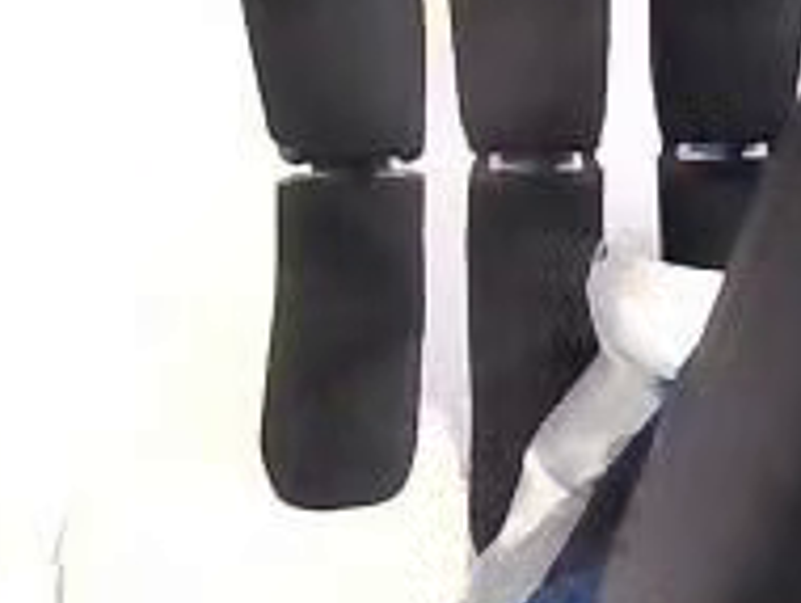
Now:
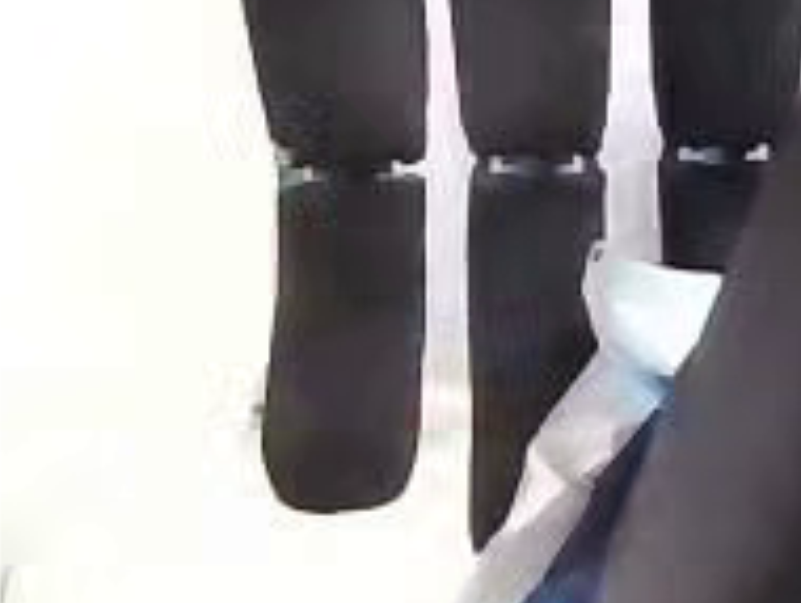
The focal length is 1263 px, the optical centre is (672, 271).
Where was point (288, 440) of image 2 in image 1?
on the gripper
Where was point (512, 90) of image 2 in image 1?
on the gripper
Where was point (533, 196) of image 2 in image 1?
on the gripper
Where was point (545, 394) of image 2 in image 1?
on the gripper
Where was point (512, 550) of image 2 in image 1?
on the gripper
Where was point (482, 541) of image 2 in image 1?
on the gripper
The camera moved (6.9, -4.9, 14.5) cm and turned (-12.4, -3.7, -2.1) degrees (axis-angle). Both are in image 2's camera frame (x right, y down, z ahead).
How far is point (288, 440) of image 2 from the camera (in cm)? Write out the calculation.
Same point in image 1: it moves with the camera, so can't triangulate
Depth by eye: about 5.4 cm
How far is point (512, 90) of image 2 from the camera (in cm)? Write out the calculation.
Same point in image 1: it moves with the camera, so can't triangulate
Depth by eye: about 6.0 cm
